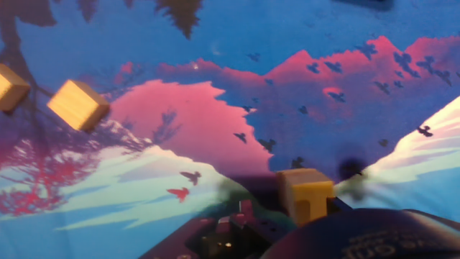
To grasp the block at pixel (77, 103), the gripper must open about 0.042 m.
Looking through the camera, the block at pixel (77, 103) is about 0.270 m away.
